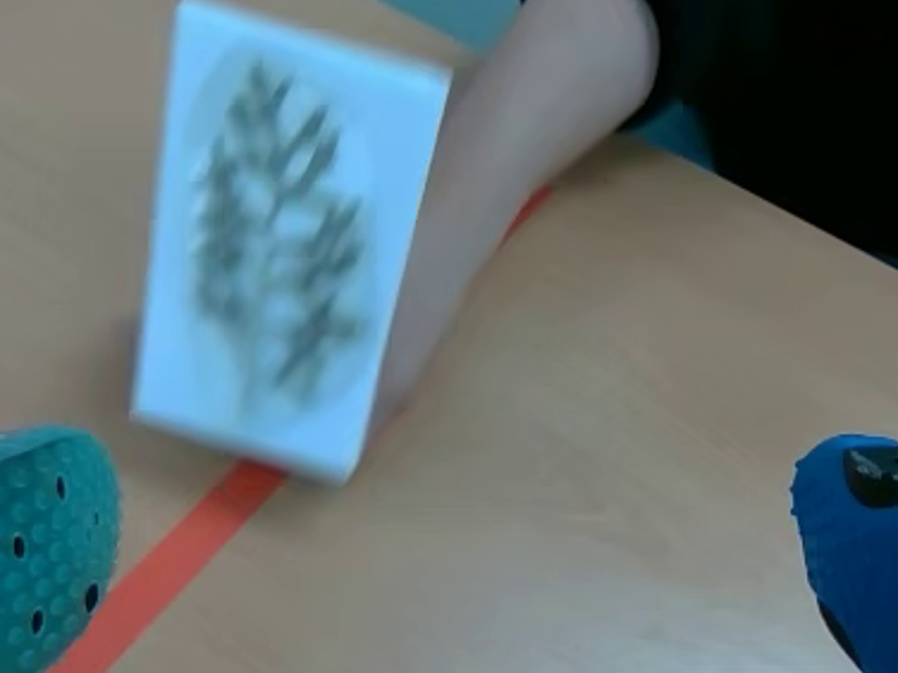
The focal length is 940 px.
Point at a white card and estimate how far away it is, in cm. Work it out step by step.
Location: (299, 132)
Edges: (219, 446), (316, 35)
Apparent size = sqrt((316 - 219)^2 + (446 - 35)^2) = 422 px
Real size: about 15.2 cm
Distance from the camera = focal length * real size / apparent size = 940 * 15.2 / 422 = 33.9 cm
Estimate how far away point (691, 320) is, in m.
0.514
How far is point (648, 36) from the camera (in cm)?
48.1
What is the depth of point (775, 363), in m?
0.512
